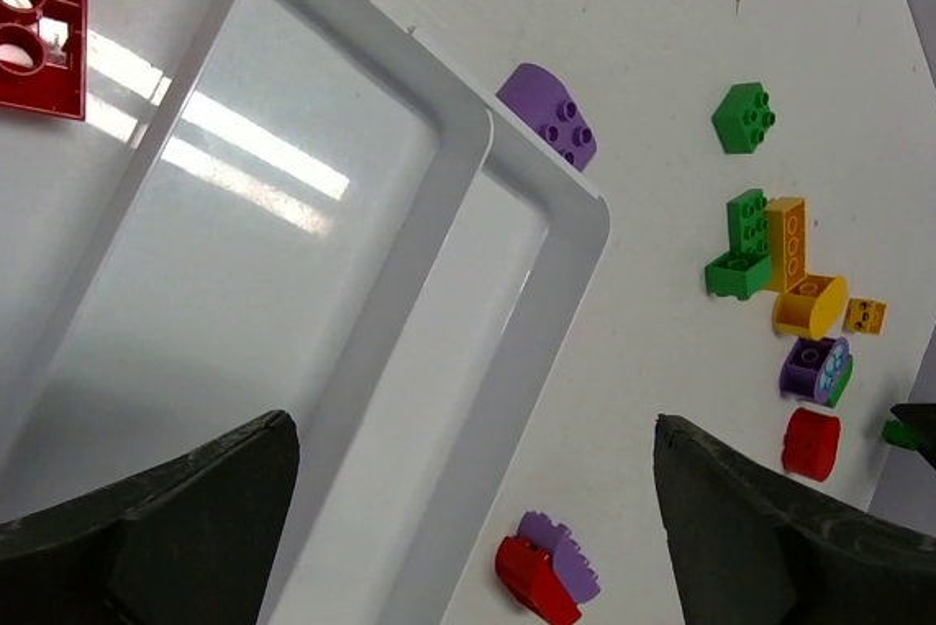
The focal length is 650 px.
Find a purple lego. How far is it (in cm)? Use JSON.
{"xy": [553, 115], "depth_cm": 30.4}
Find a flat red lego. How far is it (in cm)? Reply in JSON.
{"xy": [31, 35], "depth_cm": 17.5}
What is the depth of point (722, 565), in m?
0.103
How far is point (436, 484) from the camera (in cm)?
32.8
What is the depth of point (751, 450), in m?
0.548
